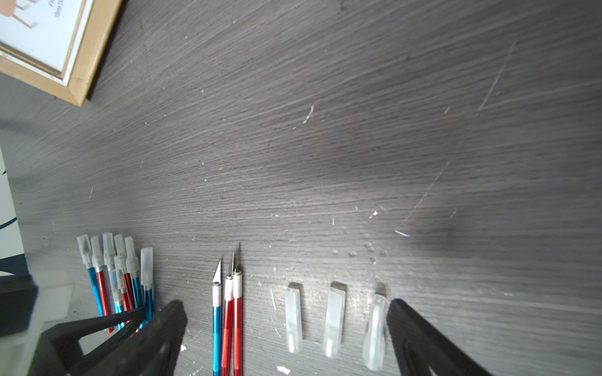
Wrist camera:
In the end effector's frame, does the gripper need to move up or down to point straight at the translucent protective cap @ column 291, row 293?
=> down
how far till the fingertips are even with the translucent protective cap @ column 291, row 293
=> 4.8 centimetres
